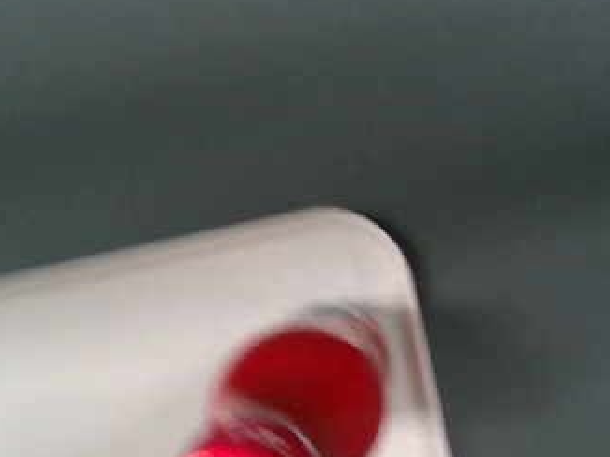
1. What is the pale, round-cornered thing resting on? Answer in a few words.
A dark grey surface
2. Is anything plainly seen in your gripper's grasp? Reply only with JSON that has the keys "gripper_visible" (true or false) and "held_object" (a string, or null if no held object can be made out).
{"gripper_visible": false, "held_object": null}
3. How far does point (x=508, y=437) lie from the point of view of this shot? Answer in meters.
0.296 m
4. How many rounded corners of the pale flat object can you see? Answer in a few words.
Just one
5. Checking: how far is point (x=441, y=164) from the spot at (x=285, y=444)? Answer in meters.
0.165 m
